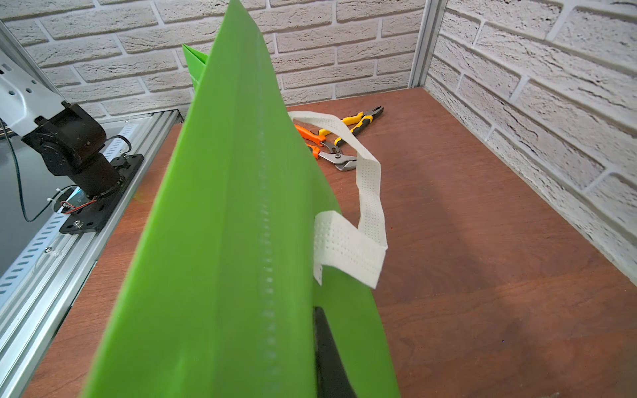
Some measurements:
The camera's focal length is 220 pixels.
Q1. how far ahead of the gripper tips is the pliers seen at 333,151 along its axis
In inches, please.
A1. 15.0 inches

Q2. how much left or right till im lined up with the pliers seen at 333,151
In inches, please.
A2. Right by 1.9 inches

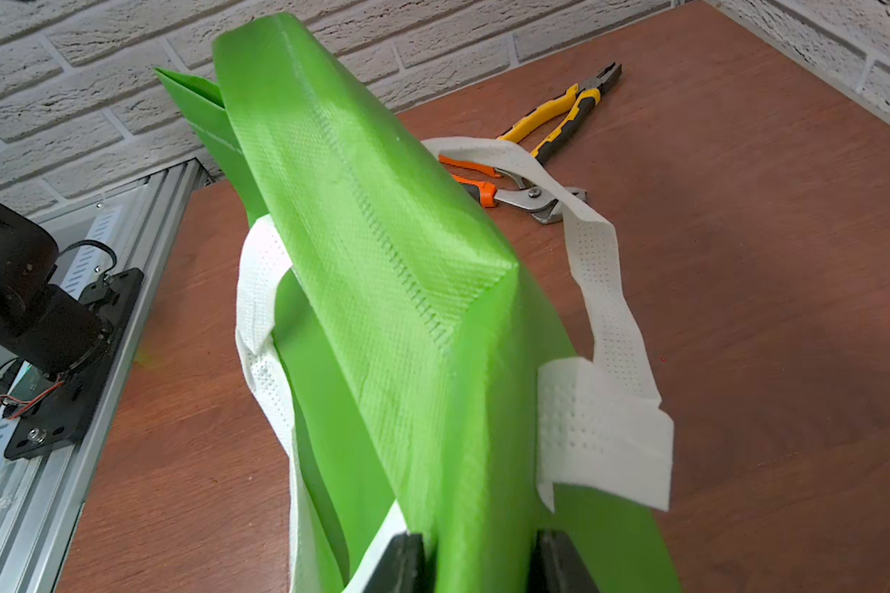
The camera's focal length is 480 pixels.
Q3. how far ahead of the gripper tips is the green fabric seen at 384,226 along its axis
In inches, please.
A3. 2.1 inches

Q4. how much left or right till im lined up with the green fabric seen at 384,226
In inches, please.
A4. Left by 1.0 inches

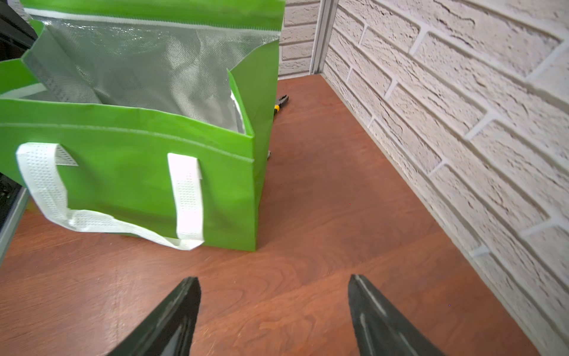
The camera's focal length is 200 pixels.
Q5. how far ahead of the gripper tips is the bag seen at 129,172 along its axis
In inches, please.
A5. 4.9 inches

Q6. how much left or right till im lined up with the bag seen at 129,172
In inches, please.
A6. Left by 6.0 inches

